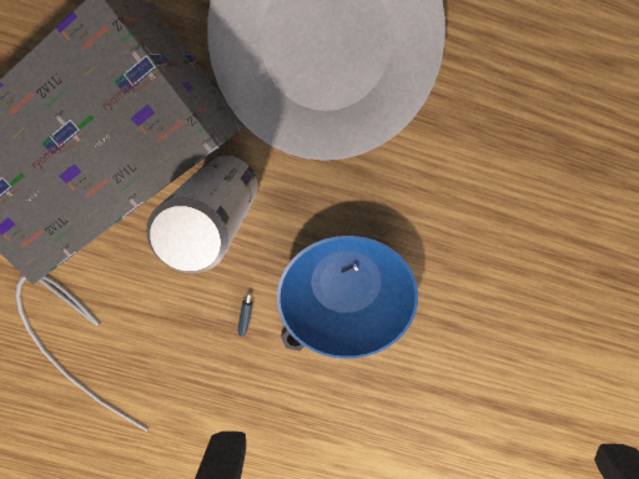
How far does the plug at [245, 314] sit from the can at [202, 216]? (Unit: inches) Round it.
8
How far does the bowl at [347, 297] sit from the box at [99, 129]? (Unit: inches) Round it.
10
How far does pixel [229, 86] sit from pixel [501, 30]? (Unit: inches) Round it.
9
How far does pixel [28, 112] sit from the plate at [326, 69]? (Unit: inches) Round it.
9
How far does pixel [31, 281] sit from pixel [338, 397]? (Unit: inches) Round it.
13
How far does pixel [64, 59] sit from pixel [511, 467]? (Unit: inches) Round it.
24
